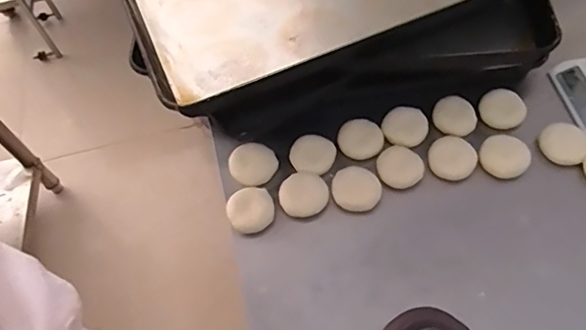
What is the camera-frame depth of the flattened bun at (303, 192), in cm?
70.3
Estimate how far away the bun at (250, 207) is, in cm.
69.5
